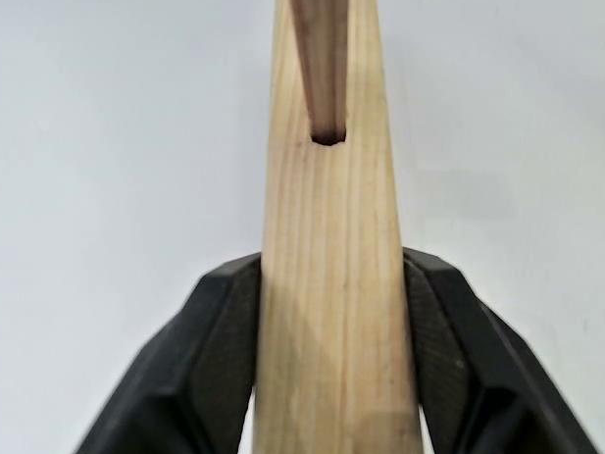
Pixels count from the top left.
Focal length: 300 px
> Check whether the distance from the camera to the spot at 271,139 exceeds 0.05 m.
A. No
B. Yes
B. Yes
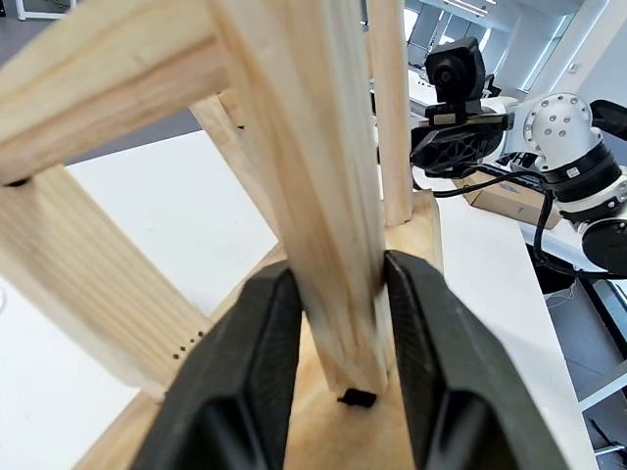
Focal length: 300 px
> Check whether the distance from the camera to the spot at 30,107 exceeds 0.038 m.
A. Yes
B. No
A. Yes
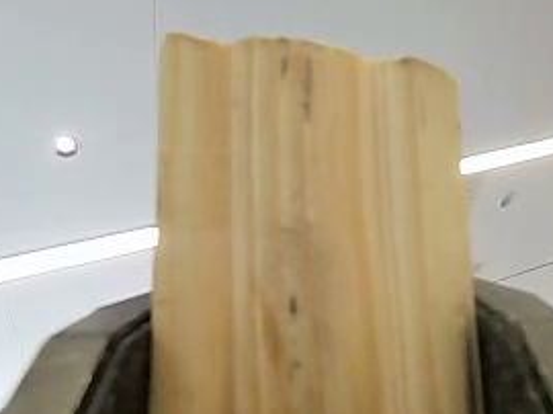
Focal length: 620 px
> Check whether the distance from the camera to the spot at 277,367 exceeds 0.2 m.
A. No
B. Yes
A. No
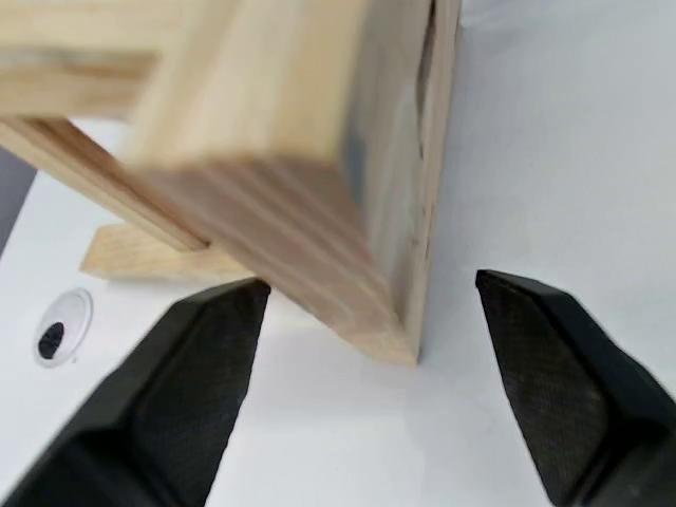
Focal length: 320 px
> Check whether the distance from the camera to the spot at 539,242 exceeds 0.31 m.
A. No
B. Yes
A. No
